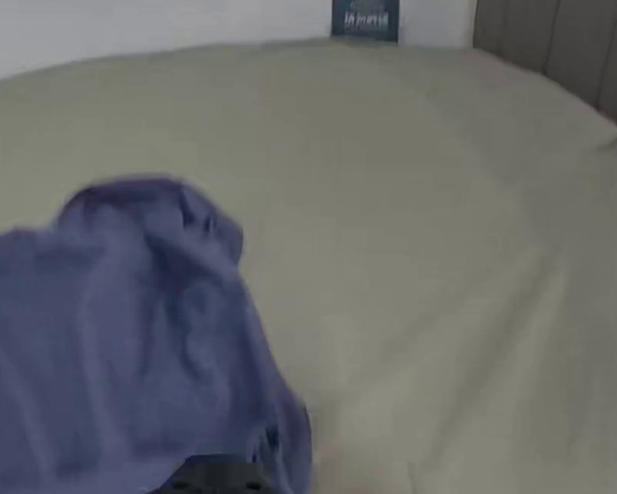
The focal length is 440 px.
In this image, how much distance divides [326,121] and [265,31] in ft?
1.897

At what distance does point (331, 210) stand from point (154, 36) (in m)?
0.811

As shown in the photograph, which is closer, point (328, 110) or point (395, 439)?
point (395, 439)

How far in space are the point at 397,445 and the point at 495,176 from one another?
33.4cm

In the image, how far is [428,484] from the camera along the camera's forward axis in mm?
219

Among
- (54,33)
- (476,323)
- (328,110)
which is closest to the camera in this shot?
(476,323)

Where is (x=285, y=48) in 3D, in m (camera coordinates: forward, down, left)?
(0.889, -0.429, 0.038)

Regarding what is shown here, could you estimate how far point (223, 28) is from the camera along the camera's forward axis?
0.962m

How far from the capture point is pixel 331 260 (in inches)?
13.72

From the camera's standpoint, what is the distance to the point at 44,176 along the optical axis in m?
0.433

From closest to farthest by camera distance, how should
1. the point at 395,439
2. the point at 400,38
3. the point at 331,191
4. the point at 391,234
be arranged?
the point at 395,439 → the point at 391,234 → the point at 331,191 → the point at 400,38

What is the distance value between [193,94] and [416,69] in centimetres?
41.9

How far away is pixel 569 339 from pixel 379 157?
275 millimetres

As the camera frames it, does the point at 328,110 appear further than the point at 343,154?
Yes

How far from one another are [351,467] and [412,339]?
10.1 cm

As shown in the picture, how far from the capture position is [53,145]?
495 millimetres

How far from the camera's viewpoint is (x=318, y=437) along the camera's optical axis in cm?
23.7

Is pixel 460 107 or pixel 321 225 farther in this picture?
pixel 460 107

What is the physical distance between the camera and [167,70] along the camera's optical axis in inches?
29.83

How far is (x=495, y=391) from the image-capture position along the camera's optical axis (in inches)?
10.46

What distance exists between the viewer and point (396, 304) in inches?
12.48

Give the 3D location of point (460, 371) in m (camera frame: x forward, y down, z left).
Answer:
(0.276, 0.081, -0.104)

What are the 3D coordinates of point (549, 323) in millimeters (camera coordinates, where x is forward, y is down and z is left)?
(310, 56, -191)
